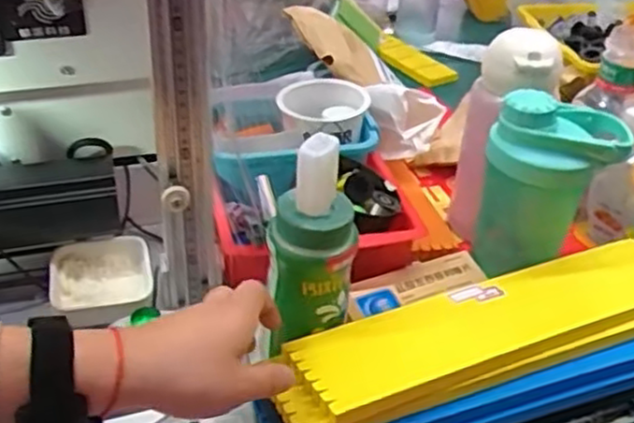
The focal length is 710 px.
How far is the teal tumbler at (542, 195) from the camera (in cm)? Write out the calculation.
Endpoints: (548, 94), (491, 278)
True size ~ 16.6 cm
Apparent size = sqrt((548 - 491)**2 + (278 - 94)**2) = 193 px
Distance = focal length * true size / apparent size = 710 * 16.6 / 193 = 61.1 cm
